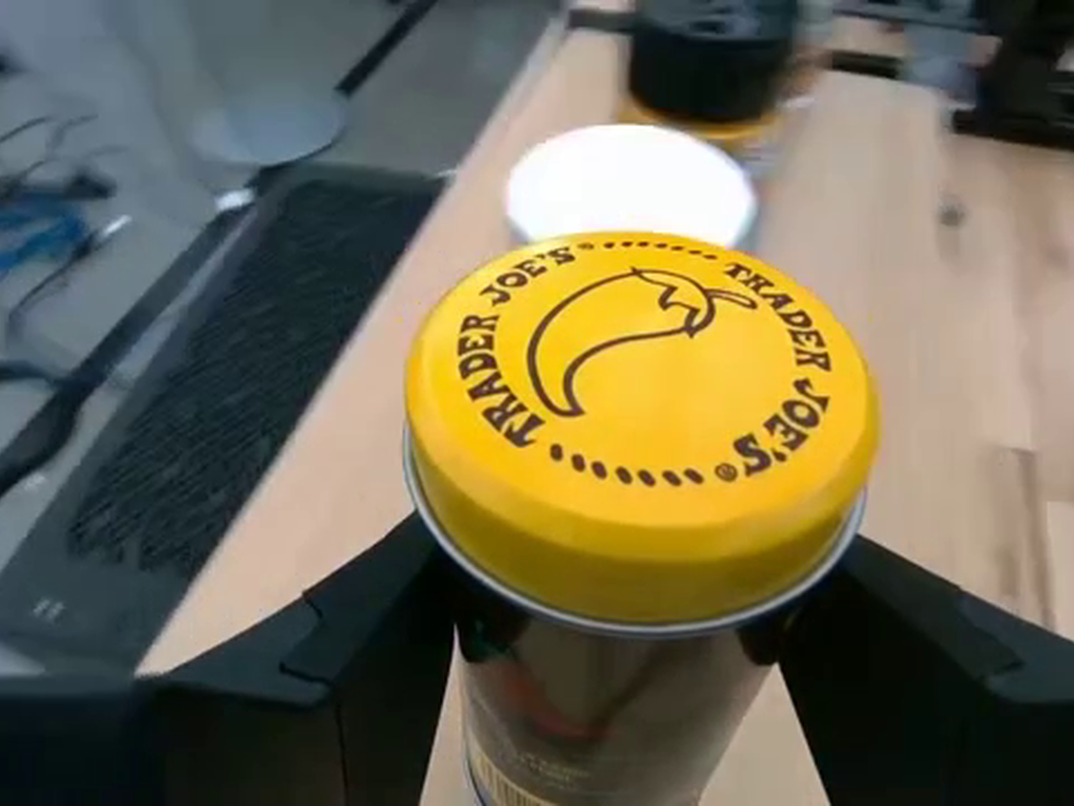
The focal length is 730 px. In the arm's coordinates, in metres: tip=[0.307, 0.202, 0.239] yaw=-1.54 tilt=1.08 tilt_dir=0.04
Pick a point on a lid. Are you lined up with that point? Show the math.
Lid: pixel (643, 417)
Spot straight below the gripper: (618, 537)
Offset right in the image: about 0.000 m
Offset up in the image: about -0.016 m (measured parallel to the ground, though from here the point appears above the landing spot)
Image right, in the arm's axes = (cos(yaw), sin(yaw)) = (cos(-1.54), sin(-1.54)) = (0.031, -1.000)
Image up, in the arm's axes = (-sin(yaw), cos(yaw)) = (1.000, 0.031)
Move = offset right * image right + offset up * image up = 0.000 * (0.031, -1.000) + (-0.016) * (1.000, 0.031) = (-0.016, 0.000) m
New position = tip + move = (0.307, 0.202) + (-0.016, 0.000) = (0.291, 0.202) m
Length of the move = sqrt((-0.016)^2 + 0.000^2) = 0.016 m
Lined up (within 0.02 m)? 0.016 < 0.02, so yes
